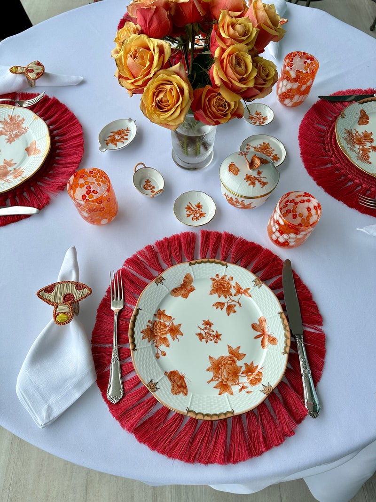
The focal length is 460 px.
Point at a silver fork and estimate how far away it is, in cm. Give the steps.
Location: (114, 360)
Endpoints: (113, 403), (117, 272)
Apparent span = √((117 − 113)² + (403 − 272)²) = 131 px
Physical span ≈ 20.2 cm
Distance = focal length × physical span ÷ apparent span = 460 × 20.2 ÷ 131 = 70.9 cm
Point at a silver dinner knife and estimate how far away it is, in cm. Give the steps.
Location: (299, 339)
Endpoints: (285, 261), (314, 418)
Apparent span = √((314 − 285)² + (418 − 261)²) = 160 px
Physical span ≈ 25.4 cm
Distance = focal length × physical span ÷ apparent span = 460 × 25.4 ÷ 160 = 73.0 cm
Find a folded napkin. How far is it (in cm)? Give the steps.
Location: (56, 362)
Endpoints: (43, 426), (74, 248)
Apparent span = √((74 − 43)² + (426 − 248)²) = 181 px
Physical span ≈ 27.8 cm
Distance = focal length × physical span ÷ apparent span = 460 × 27.8 ÷ 181 = 70.7 cm
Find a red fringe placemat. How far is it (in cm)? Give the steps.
Location: (180, 425)
Endpoints: (176, 234), (228, 463)
Apparent span = √((228 − 176)² + (463 − 234)²) = 235 px
Physical span ≈ 36.0 cm
Distance = focal length × physical span ÷ apparent span = 460 × 36.0 ÷ 235 = 70.5 cm
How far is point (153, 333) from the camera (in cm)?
74.6
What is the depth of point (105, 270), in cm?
81.3
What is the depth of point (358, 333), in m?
0.761
